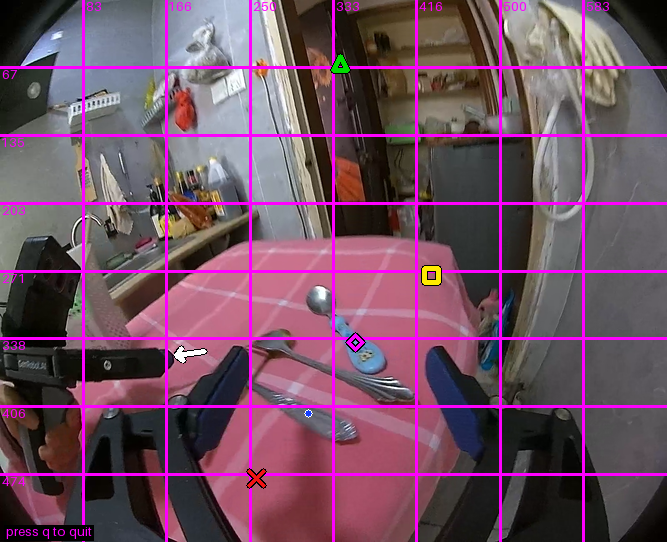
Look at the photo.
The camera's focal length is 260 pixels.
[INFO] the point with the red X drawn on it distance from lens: 11 cm
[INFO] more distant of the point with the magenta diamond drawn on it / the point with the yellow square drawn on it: the point with the yellow square drawn on it
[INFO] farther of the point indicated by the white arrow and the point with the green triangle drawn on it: the point with the green triangle drawn on it
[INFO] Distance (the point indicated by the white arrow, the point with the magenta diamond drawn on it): 22 cm
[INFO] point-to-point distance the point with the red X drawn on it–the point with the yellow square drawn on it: 25 cm
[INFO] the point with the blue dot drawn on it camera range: 15 cm
